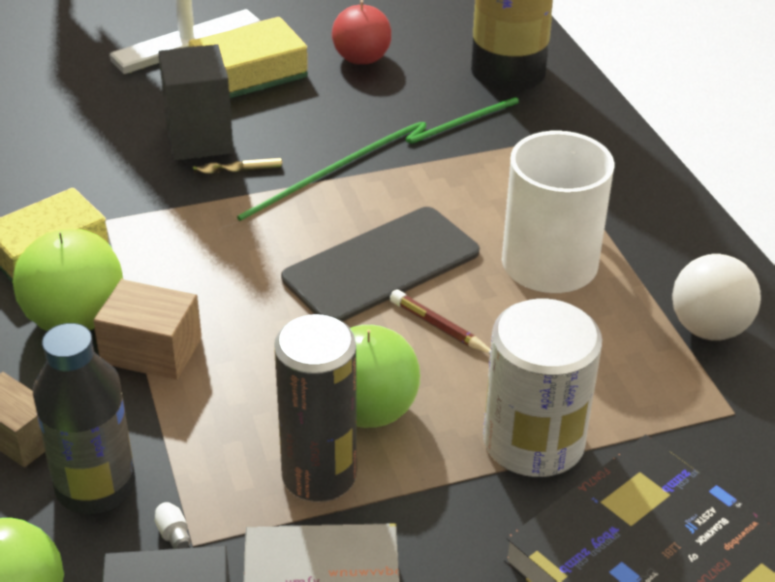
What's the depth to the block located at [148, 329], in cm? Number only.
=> 99.5
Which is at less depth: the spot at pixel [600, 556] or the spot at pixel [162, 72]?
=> spot at pixel [600, 556]
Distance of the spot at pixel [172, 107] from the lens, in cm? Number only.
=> 119.8
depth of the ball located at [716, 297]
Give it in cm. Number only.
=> 101.8
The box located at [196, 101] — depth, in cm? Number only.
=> 120.0
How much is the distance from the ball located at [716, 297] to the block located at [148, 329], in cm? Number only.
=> 42.8
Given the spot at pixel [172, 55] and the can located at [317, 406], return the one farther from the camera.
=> spot at pixel [172, 55]
